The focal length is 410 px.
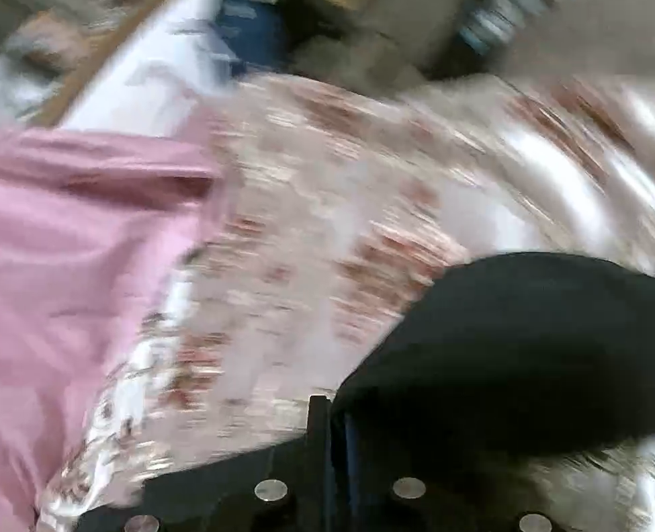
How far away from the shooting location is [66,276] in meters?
0.781

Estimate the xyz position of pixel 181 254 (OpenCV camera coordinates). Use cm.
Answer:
(-32.0, -2.8, 86.2)

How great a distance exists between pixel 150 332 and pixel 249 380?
0.479 meters

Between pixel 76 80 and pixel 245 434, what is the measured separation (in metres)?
1.025

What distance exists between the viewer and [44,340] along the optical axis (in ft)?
2.753

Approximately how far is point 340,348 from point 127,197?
2.308 feet

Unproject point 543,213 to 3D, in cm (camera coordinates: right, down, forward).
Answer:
(17.0, -4.4, 29.2)

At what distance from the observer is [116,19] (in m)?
0.895

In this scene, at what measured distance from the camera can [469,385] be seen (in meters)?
0.124

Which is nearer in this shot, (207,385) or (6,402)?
(207,385)

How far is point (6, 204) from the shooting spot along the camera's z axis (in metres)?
0.685

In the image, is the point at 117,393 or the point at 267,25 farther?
the point at 267,25

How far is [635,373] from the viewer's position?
10.1 cm

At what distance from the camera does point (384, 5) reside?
88.9 cm

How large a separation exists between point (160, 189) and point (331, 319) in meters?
0.619

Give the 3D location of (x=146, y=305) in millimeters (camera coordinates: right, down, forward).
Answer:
(-412, 84, 871)

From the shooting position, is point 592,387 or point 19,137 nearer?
point 592,387

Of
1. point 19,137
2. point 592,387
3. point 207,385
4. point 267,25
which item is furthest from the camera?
point 267,25

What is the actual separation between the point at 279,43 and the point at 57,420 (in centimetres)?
106.9

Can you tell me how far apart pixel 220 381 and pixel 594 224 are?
350mm

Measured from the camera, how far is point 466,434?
123 mm

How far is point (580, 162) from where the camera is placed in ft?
0.953

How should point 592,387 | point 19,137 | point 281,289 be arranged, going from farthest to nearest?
point 19,137
point 281,289
point 592,387
